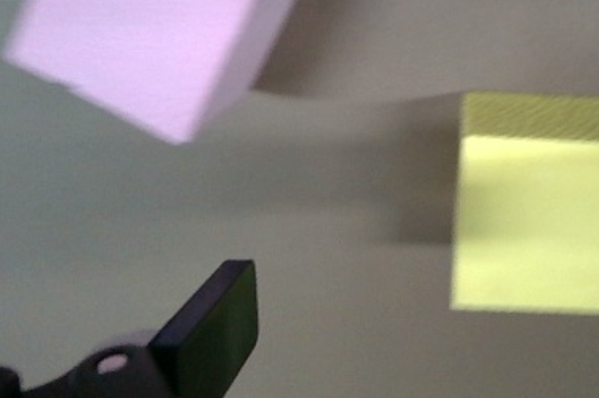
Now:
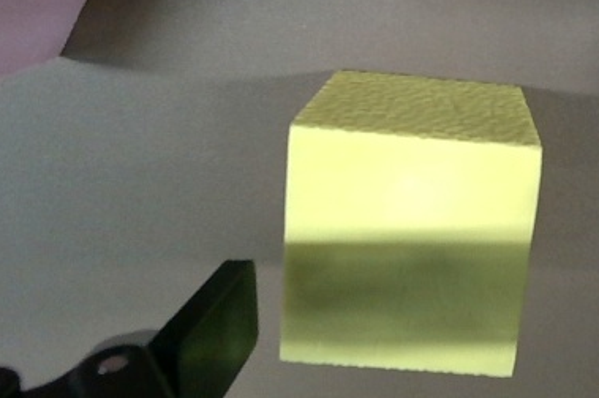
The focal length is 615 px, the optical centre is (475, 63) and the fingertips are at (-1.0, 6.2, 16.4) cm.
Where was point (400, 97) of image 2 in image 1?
[526, 110]
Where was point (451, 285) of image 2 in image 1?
[576, 249]
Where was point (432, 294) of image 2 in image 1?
[563, 256]
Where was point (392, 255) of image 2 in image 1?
[535, 228]
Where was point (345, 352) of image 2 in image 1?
[500, 301]
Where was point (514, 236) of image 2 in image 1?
out of view
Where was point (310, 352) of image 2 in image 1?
[474, 302]
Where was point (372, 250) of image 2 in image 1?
[520, 224]
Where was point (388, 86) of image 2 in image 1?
[511, 102]
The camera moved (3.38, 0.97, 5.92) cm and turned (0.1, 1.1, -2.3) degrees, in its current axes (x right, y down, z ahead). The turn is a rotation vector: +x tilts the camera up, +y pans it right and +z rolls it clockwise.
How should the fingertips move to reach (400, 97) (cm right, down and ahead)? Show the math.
In image 1: (526, 110)
Lens distortion: small
Corrected for the turn = (526, 110) rotated by (-0.1, -1.1, 2.3) degrees = (512, 113)
Shift in x = 512 - 400 = 112 px
Pixels from centre = 512 - 475 = 37 px
Depth = (focal length * move right - pixels from centre * move ahead) / shift = (615 * 3.38 - 37 * 5.92) / 112 = (2078.7 - 219.04) / 112 = 1859.66 / 112 = 16.6 cm
Right of the camera = (x - centre x) * depth / focal length = (400 - 475) * 16.6 / 615 = -2.0 cm
Down from the camera = (y - centre y) * depth / focal length = (97 - 63) * 16.6 / 615 = 0.9 cm
From the fingertips = (right, down, depth) - fingertips = (-2.0, 0.9, 16.6) - (-1.0, 6.2, 16.4) = (-1.0, -5.3, 0.2) cm
Between the fingers? no
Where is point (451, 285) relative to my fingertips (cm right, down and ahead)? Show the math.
In image 1: (576, 249)
Lens distortion: small
Corrected for the turn = (576, 249) rotated by (-0.1, -1.1, 2.3) degrees = (556, 253)
Shift in x = 556 - 451 = 105 px
Pixels from centre = 556 - 475 = 81 px
Depth = (focal length * move right - pixels from centre * move ahead) / shift = (615 * 3.38 - 81 * 5.92) / 105 = (2078.7 - 479.52) / 105 = 1599.18 / 105 = 15.2 cm
Right of the camera = (x - centre x) * depth / focal length = (451 - 475) * 15.2 / 615 = -0.6 cm
Down from the camera = (y - centre y) * depth / focal length = (285 - 63) * 15.2 / 615 = 5.5 cm
From the fingertips = (right, down, depth) - fingertips = (-0.6, 5.5, 15.2) - (-1.0, 6.2, 16.4) = (0.4, -0.7, -1.2) cm
Between the fingers? yes
